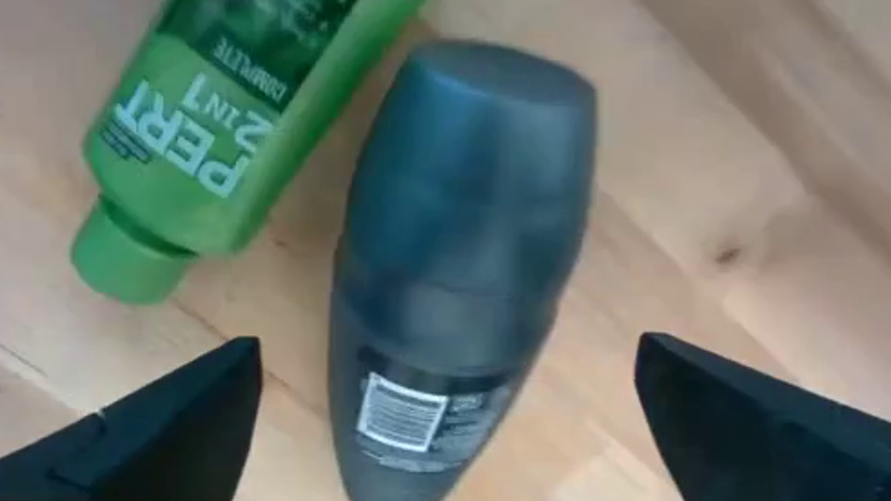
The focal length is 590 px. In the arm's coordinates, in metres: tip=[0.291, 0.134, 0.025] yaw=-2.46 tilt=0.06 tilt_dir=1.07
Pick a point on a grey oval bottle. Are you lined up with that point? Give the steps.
Grey oval bottle: at (456, 271)
Going straight down, the gripper lands at: (464, 358)
Gap right in the image ≈ -0.002 m
Gap up in the image ≈ 0.018 m
Image right, in the arm's axes = (cos(yaw), sin(yaw)) = (cos(-2.46), sin(-2.46)) = (-0.777, -0.630)
Image up, in the arm's axes = (-sin(yaw), cos(yaw)) = (0.630, -0.777)
Move = gap right * image right + gap up * image up = -0.002 * (-0.777, -0.630) + 0.018 * (0.630, -0.777) = (0.013, -0.013) m
New position = tip + move = (0.291, 0.134) + (0.013, -0.013) = (0.304, 0.121) m
Length of the move = sqrt(0.013^2 + (-0.013)^2) = 0.018 m
Lined up (within 0.02 m)? 0.018 < 0.02, so yes
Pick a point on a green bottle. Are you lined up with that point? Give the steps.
Green bottle: at (254, 91)
Going straight down, the gripper lands at: (464, 358)
Gap right in the image ≈ -0.036 m
Gap up in the image ≈ 0.049 m
Image right, in the arm's axes = (cos(yaw), sin(yaw)) = (cos(-2.46), sin(-2.46)) = (-0.777, -0.630)
Image up, in the arm's axes = (-sin(yaw), cos(yaw)) = (0.630, -0.777)
Move = gap right * image right + gap up * image up = -0.036 * (-0.777, -0.630) + 0.049 * (0.630, -0.777) = (0.059, -0.015) m
New position = tip + move = (0.291, 0.134) + (0.059, -0.015) = (0.350, 0.119) m
Length of the move = sqrt(0.059^2 + (-0.015)^2) = 0.061 m
Lined up (within 0.02 m)? 0.061 >= 0.02, so no
